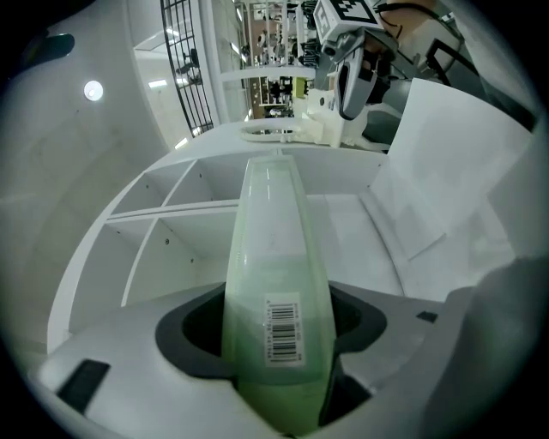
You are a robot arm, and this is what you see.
Range to pixel [260, 271]?
Answer:
The image puts pixel [260, 271] at a depth of 9 cm.
Kindly provide the distance between pixel [260, 271] and pixel [157, 252].
Answer:
Taking depth into account, pixel [260, 271] and pixel [157, 252] are 30 cm apart.
How far off is pixel [243, 253] from whoever took this picture?
Answer:
The distance between the lens and pixel [243, 253] is 10 cm.
Under 200 cm from the camera, pixel [182, 154]?
Answer:
yes
What is the Euclidean distance between pixel [196, 165] and pixel [192, 147]?
Answer:
Measured point to point, pixel [196, 165] and pixel [192, 147] are 121 cm apart.
